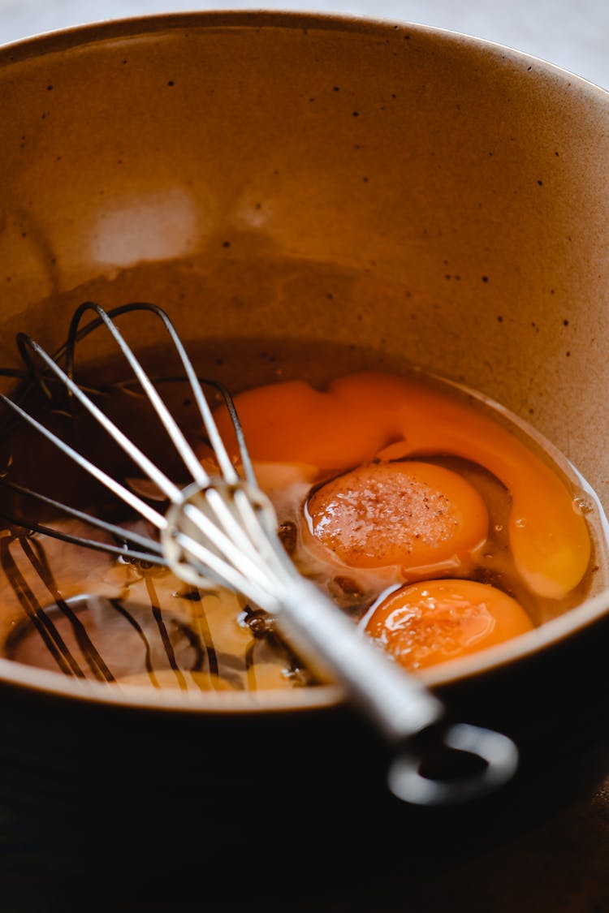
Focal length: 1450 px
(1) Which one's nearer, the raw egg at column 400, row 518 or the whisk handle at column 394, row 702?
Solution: the whisk handle
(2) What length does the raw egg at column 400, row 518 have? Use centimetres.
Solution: roughly 4 cm
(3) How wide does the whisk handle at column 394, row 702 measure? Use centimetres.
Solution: roughly 1 cm
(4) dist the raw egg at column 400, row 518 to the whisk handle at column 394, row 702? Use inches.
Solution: roughly 6 in
